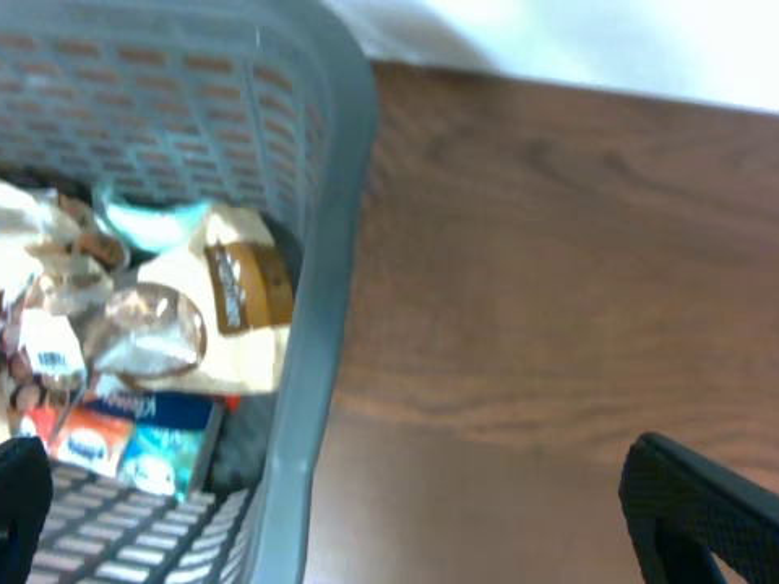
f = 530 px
### Find: distance between gripper tips and the basket at (176, 99). Answer in m. No need to be exact.
It's 0.28 metres.

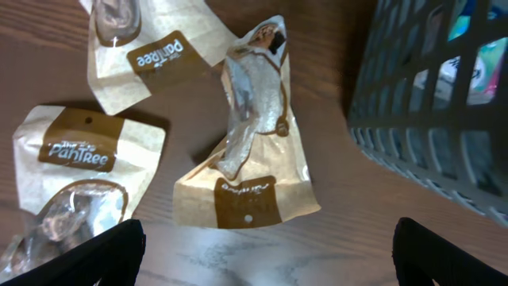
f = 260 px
### Find: distance between gripper tips and the tan snack packet at (246, 191). Answer in m. No need to be exact.
It's 0.19 metres.

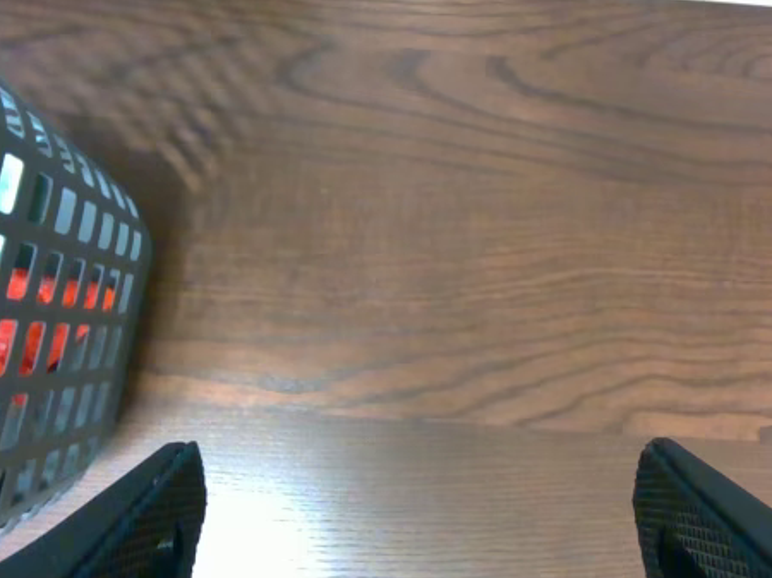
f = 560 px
### Find: distance between gripper tips and the basket at (16, 246). Answer in m. No need to be exact.
It's 0.26 metres.

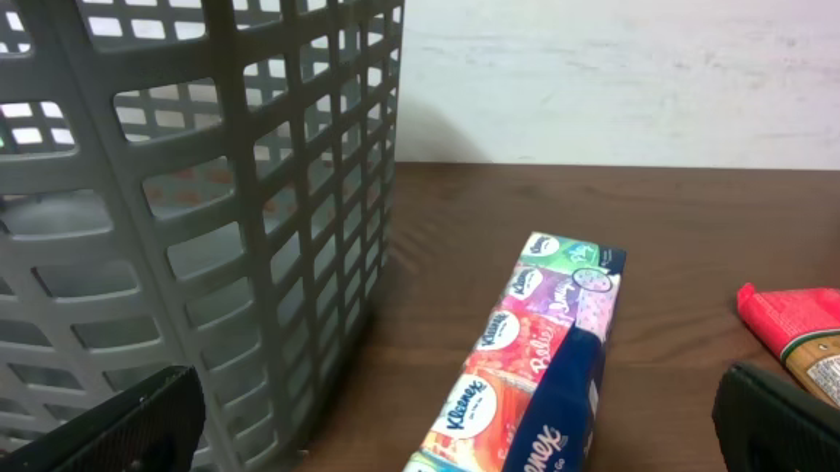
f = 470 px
### Find: distance between gripper tips and the Kleenex tissue pack at (510, 437). Answer in m. No need to be exact.
It's 0.13 metres.

